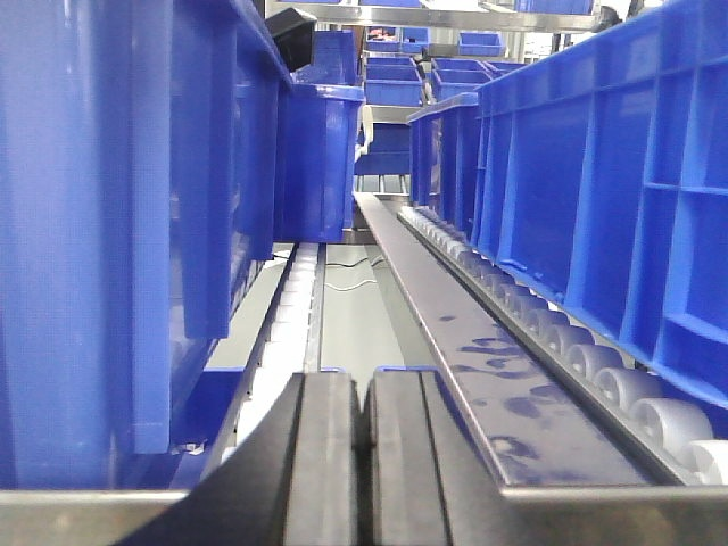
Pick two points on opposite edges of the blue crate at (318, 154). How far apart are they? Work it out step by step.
Physical span ≈ 17.8 cm
Opposite edges: (315, 242), (322, 86)
Apparent span = sqrt((322 - 315)^2 + (242 - 86)^2) = 156 px
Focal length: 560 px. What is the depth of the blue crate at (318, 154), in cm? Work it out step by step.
Depth = focal length * physical span / apparent span = 560 * 17.8 / 156 = 63.9 cm
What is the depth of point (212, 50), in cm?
25.5
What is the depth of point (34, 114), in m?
0.14
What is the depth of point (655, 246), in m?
0.25
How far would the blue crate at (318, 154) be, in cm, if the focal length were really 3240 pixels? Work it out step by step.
Depth = focal length * physical span / apparent span = 3240 * 17.8 / 156 = 369.7 cm
